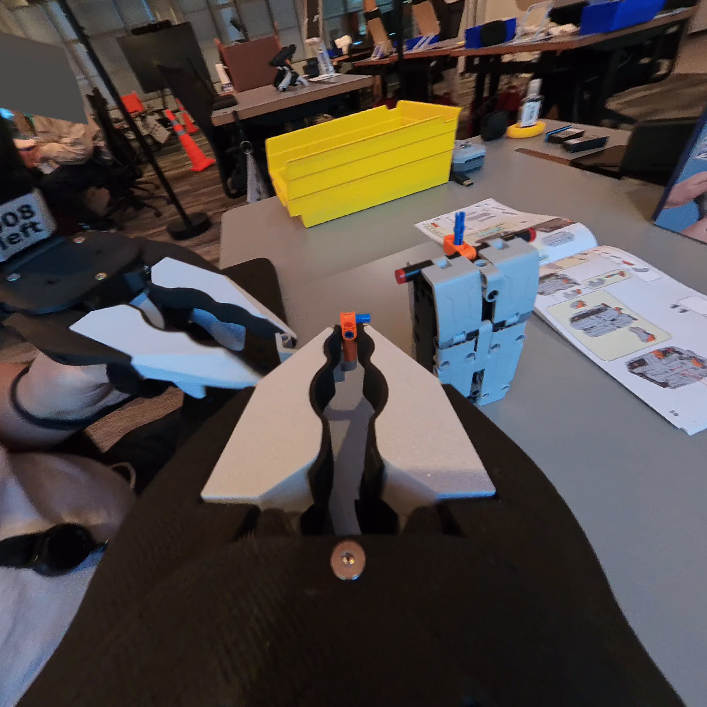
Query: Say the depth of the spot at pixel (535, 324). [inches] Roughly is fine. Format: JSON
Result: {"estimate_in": 10}
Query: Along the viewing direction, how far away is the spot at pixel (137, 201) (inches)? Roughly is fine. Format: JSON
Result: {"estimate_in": 127}
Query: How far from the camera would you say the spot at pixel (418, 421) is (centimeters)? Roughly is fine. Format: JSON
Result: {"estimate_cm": 8}
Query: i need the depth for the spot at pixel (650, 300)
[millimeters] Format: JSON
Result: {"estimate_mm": 253}
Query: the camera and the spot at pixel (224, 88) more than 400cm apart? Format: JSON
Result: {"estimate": false}
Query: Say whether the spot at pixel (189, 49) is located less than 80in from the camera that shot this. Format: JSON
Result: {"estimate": false}
